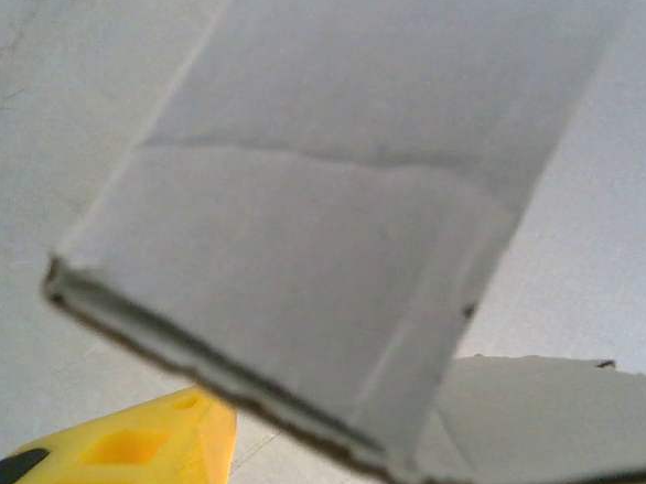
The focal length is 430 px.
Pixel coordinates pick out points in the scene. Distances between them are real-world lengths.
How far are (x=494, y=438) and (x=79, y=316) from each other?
0.13 m

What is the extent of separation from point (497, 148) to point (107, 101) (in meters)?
0.14

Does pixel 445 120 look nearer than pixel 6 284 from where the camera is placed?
No

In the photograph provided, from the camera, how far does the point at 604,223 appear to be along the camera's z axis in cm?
16.9

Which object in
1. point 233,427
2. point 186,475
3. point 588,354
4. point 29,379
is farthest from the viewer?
point 588,354

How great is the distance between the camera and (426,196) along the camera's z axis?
0.17m

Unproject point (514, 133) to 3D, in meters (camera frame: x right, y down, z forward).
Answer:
(0.076, -0.043, 0.170)

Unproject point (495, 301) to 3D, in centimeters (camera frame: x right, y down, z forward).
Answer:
(6.5, 2.2, 16.2)

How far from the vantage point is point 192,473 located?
0.07m

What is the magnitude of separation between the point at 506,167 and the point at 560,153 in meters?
0.02

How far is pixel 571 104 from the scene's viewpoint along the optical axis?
0.17m

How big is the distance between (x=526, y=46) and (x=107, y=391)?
0.660 feet

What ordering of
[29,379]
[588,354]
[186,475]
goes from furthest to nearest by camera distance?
[588,354]
[29,379]
[186,475]

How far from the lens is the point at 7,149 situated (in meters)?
0.14

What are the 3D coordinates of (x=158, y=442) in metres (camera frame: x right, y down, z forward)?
(-0.026, 0.032, 0.069)

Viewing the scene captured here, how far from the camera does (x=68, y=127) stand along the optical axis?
0.14 metres

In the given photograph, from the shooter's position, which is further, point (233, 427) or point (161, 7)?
point (161, 7)

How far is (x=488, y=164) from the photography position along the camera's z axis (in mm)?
172

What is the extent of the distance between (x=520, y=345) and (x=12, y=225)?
0.601ft

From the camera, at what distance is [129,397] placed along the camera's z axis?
5.64 inches

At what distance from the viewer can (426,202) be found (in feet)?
0.55

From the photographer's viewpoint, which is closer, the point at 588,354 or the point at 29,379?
the point at 29,379

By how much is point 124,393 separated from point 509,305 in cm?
14.0
